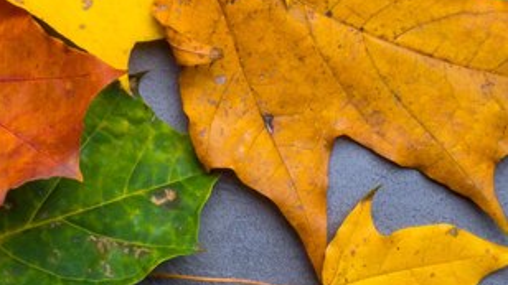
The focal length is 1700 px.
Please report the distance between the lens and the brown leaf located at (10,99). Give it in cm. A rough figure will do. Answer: ~33 centimetres
